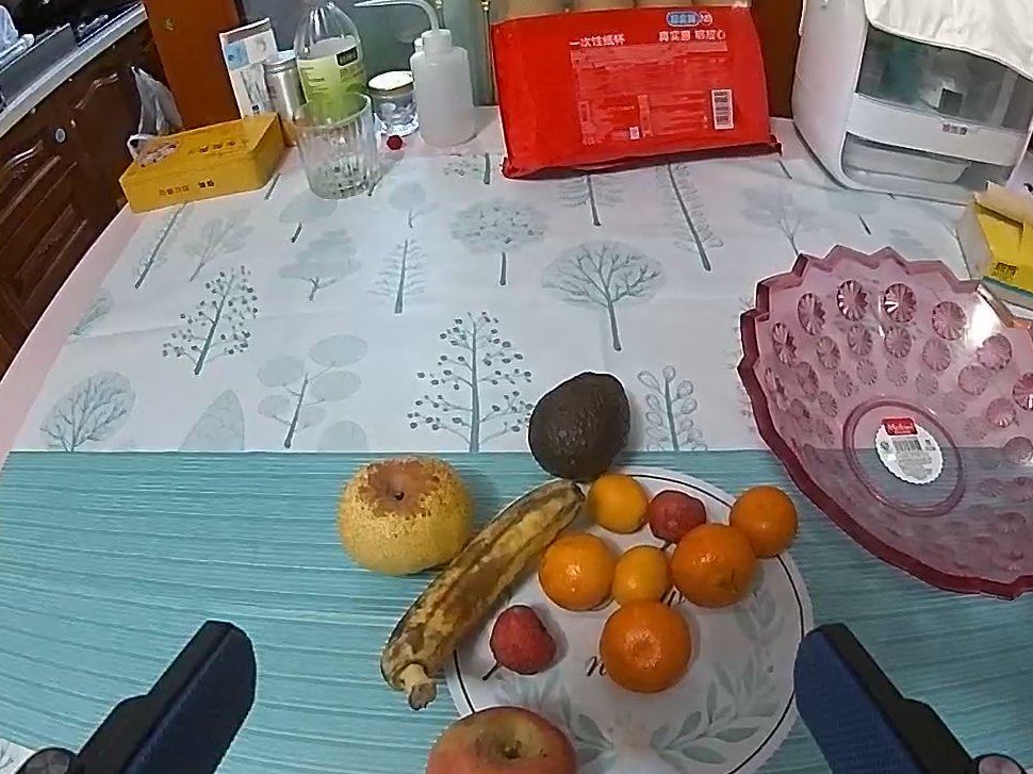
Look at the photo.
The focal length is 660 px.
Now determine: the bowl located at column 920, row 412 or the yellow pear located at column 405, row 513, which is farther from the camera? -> The bowl.
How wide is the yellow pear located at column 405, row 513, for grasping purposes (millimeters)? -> Probably around 70 mm.
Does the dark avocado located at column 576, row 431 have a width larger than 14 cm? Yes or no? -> No.
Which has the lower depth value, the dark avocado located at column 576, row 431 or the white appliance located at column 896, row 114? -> The closer one is the dark avocado.
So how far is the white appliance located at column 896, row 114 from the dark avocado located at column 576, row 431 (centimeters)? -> Roughly 46.8 cm.
